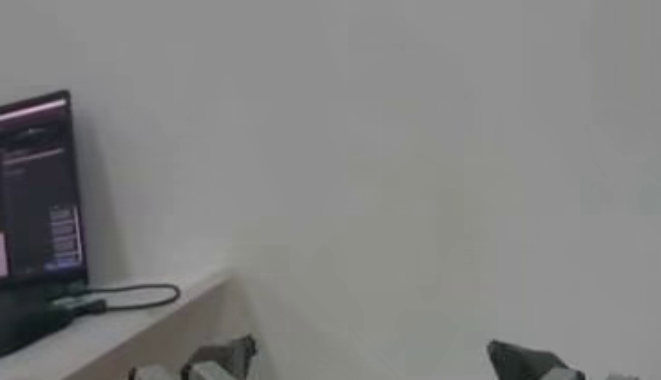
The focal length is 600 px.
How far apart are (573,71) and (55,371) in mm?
575

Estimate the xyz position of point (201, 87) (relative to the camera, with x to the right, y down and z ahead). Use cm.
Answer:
(-16.3, -13.0, 76.6)

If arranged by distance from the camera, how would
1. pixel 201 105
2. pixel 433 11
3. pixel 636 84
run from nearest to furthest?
1. pixel 636 84
2. pixel 433 11
3. pixel 201 105

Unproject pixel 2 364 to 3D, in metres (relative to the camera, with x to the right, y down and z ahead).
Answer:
(-0.268, 0.143, 0.491)

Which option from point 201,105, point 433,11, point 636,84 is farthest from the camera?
point 201,105

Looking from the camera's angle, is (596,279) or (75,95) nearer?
(596,279)

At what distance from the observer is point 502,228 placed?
0.672 meters

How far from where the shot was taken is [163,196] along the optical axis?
2.599 feet

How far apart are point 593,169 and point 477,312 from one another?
0.679 feet

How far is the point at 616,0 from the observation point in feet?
2.035

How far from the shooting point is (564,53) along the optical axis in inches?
25.16

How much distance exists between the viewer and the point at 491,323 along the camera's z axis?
68.3 centimetres

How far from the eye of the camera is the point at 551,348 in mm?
667

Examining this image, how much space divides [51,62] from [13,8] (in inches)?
3.83

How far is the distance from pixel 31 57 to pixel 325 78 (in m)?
0.426

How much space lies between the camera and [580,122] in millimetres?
640

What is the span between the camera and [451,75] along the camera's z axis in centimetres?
67.5

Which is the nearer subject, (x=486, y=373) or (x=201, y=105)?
(x=486, y=373)

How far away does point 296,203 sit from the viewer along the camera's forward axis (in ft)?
2.428

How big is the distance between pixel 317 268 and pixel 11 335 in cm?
34.1

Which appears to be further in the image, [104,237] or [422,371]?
[104,237]

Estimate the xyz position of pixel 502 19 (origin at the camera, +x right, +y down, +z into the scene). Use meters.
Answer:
(0.191, -0.189, 0.655)

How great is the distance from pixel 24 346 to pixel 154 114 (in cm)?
35.1
